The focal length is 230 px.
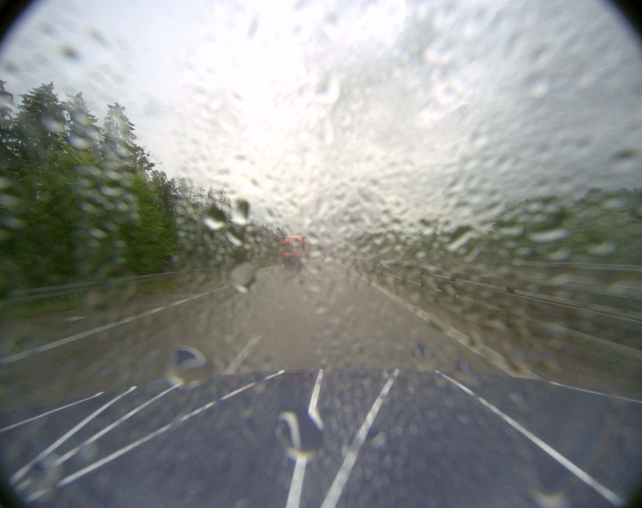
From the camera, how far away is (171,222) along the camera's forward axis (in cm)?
1674

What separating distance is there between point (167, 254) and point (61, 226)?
21.9ft

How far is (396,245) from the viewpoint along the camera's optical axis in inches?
2395

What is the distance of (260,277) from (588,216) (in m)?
24.1

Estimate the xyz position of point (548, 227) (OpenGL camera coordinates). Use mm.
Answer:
(20261, 2581, -20210)

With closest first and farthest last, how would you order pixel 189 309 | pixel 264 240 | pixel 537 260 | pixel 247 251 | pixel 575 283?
1. pixel 189 309
2. pixel 575 283
3. pixel 537 260
4. pixel 247 251
5. pixel 264 240

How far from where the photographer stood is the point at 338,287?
34.2 ft

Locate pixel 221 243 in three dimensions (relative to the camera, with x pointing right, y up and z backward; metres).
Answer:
(-10.60, 1.35, -23.70)

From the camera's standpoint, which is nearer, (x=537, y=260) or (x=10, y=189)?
(x=10, y=189)

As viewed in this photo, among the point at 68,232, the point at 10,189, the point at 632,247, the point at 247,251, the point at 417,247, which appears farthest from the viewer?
the point at 417,247

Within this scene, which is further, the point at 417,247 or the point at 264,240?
the point at 417,247

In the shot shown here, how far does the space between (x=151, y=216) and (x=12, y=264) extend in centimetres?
622

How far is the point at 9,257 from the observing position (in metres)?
7.83

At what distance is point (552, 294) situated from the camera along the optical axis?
9.10 metres

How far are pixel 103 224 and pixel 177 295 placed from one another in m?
7.62

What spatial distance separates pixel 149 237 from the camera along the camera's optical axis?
12.5 m

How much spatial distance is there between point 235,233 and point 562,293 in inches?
1105

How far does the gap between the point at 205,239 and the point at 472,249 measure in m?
32.8

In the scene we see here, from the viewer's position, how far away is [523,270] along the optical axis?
62.1 ft

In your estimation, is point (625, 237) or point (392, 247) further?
point (392, 247)

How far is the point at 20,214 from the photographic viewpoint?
838 centimetres

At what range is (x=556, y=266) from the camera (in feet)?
51.3

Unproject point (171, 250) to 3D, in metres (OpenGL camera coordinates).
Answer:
(-9.31, 0.39, -13.95)
